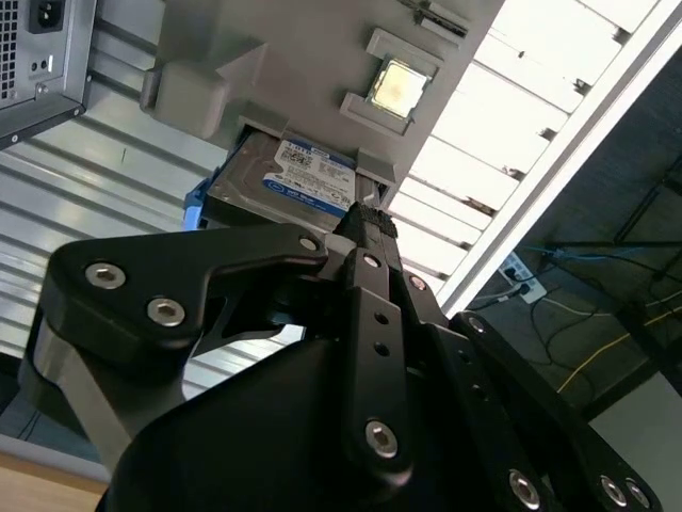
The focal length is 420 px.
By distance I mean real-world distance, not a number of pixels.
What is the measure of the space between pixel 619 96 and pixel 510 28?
10.4 centimetres

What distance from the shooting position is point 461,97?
1.083ft

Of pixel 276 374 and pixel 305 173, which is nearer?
pixel 276 374

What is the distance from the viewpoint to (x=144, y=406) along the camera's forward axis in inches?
2.70

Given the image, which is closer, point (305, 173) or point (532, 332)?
point (305, 173)

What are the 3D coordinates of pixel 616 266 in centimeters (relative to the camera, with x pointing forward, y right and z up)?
(130.4, 86.4, -4.1)

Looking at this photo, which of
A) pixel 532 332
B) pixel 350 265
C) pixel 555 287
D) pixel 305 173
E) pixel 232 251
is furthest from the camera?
pixel 532 332

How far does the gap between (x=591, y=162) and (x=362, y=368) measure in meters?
1.336

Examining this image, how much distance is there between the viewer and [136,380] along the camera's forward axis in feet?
0.236

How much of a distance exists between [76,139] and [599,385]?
1878 mm

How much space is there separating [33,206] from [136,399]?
42.5 cm

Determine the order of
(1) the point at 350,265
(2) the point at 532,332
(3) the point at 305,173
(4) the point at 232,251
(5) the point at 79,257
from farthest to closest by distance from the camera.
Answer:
(2) the point at 532,332, (3) the point at 305,173, (1) the point at 350,265, (4) the point at 232,251, (5) the point at 79,257

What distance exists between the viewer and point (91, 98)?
343 mm

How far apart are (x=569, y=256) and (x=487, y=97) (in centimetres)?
113.2

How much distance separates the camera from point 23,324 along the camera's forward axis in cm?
48.1

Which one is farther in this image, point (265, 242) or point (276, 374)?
point (265, 242)

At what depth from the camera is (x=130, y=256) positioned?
81mm

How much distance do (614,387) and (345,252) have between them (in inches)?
75.13

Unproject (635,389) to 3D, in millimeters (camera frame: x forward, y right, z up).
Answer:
(1565, 1111, -514)

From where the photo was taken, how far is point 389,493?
0.201ft

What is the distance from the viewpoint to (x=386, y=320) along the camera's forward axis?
0.322ft

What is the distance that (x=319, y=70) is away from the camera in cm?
31.7

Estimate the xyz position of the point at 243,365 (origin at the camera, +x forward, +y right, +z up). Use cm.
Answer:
(50.2, -11.4, -13.4)
